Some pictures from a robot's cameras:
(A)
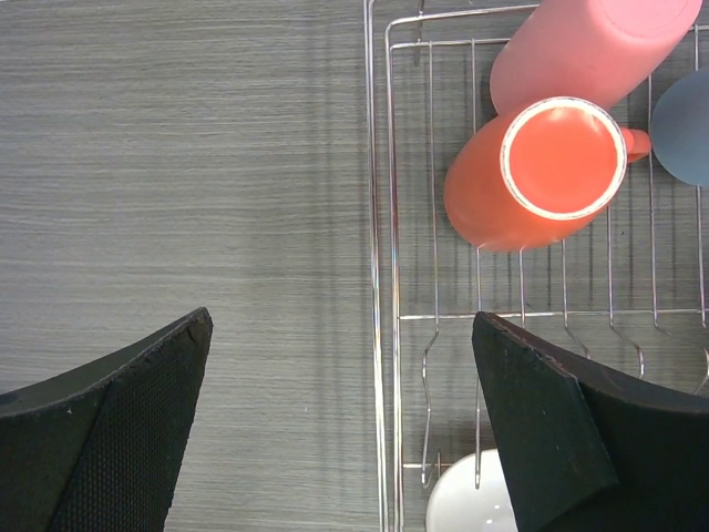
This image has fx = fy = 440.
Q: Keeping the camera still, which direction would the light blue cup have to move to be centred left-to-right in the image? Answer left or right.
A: Left.
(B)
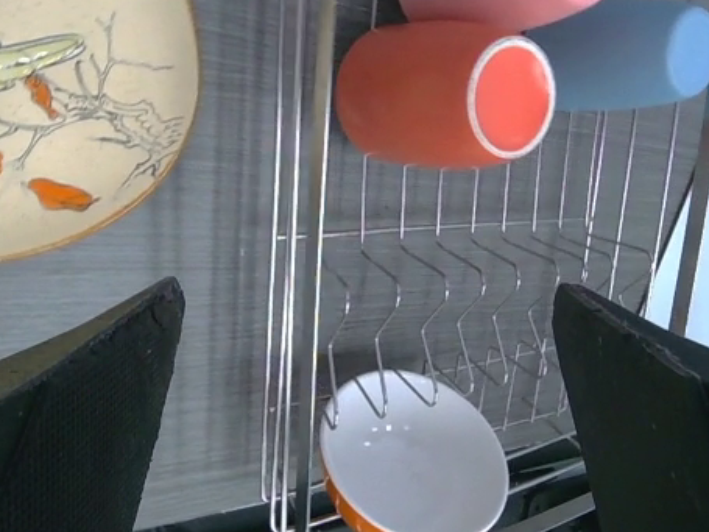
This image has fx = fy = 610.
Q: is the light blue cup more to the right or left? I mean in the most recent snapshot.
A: Right.
